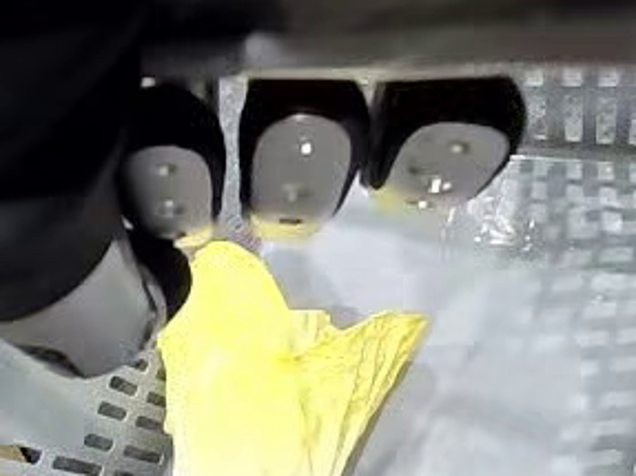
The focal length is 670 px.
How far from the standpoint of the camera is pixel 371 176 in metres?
0.108

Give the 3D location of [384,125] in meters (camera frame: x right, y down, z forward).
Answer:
(0.009, -0.016, 0.098)

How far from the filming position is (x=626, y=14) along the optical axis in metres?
0.059

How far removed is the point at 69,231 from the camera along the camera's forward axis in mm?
73

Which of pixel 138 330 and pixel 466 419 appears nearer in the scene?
pixel 138 330

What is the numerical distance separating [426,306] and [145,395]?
14.6 cm

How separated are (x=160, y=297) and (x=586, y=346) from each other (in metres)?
0.261

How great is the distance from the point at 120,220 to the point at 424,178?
4.6 centimetres

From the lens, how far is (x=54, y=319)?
0.086 m

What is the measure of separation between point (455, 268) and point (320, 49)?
0.293 metres

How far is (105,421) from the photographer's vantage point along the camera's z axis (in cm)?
29.9

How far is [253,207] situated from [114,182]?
2.8 cm

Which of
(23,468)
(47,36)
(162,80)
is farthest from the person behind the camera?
(23,468)

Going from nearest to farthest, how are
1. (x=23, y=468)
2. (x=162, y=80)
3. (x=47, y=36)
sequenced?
(x=47, y=36) < (x=162, y=80) < (x=23, y=468)

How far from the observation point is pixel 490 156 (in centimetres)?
10.2

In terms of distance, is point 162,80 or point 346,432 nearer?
point 162,80

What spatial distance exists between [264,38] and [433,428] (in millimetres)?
281

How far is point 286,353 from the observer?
0.308 m

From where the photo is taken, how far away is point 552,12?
0.061 metres

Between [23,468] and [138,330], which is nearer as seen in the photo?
[138,330]

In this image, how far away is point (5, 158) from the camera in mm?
60

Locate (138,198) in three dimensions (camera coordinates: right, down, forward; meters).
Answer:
(-0.025, -0.006, 0.093)

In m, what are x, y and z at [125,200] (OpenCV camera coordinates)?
(-0.029, -0.006, 0.097)
